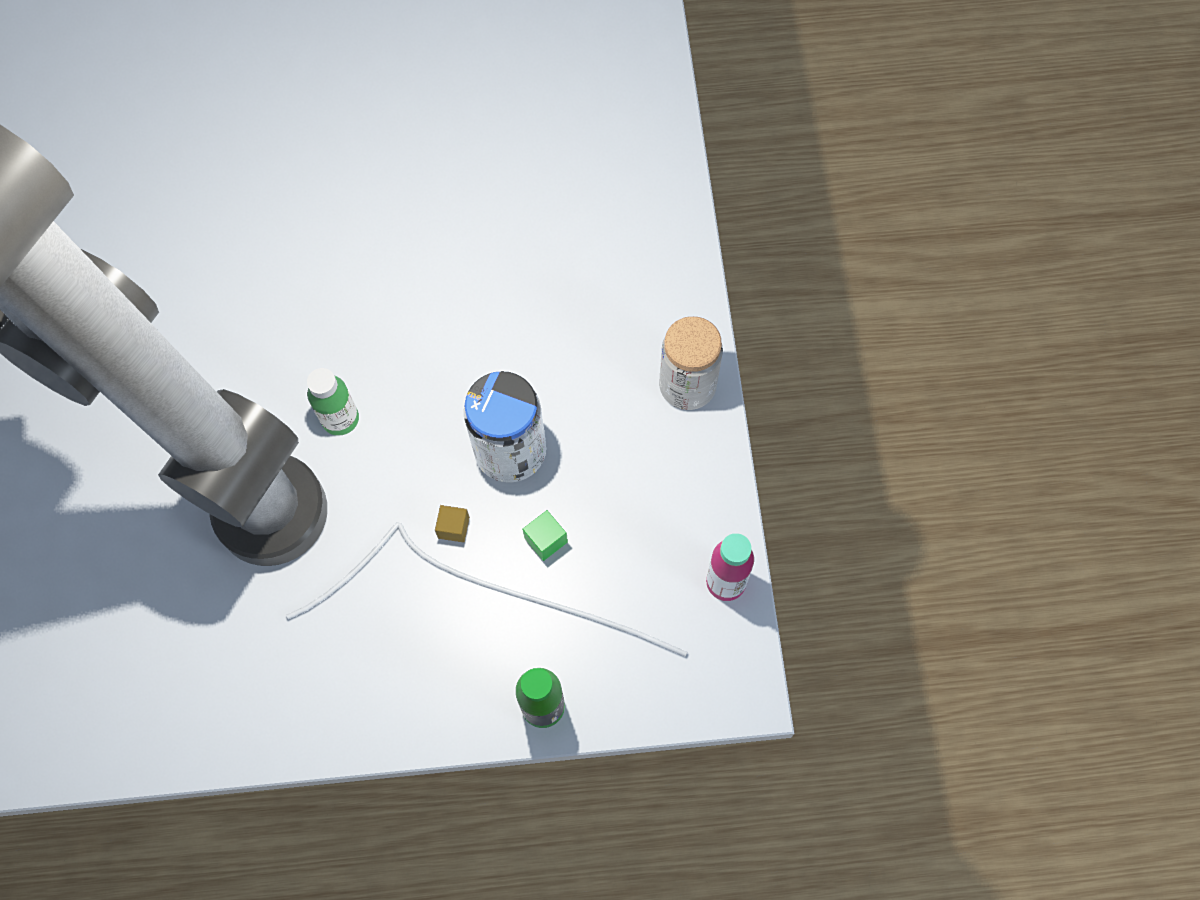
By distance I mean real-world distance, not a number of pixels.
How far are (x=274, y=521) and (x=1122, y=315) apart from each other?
5.736 ft

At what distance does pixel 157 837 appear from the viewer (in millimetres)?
2069

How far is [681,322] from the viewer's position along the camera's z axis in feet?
4.454

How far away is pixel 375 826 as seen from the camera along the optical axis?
2.071 metres

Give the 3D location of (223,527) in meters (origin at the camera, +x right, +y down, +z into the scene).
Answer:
(-0.407, 0.084, 1.362)

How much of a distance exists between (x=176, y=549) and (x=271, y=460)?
23.8 centimetres

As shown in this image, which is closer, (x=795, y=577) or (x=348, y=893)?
(x=348, y=893)

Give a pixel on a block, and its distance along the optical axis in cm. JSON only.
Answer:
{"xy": [545, 535], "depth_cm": 135.5}

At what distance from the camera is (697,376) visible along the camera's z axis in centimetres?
135.6

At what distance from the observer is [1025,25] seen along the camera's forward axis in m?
2.662

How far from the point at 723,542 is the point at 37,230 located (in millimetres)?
680

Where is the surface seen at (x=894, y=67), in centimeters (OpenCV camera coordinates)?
(61.4, -79.7, 262.6)

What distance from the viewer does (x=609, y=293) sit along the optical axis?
1.503 metres

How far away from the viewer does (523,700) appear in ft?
4.033

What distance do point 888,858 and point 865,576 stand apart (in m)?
0.474

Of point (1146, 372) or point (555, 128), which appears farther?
point (1146, 372)

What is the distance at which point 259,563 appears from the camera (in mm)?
1370
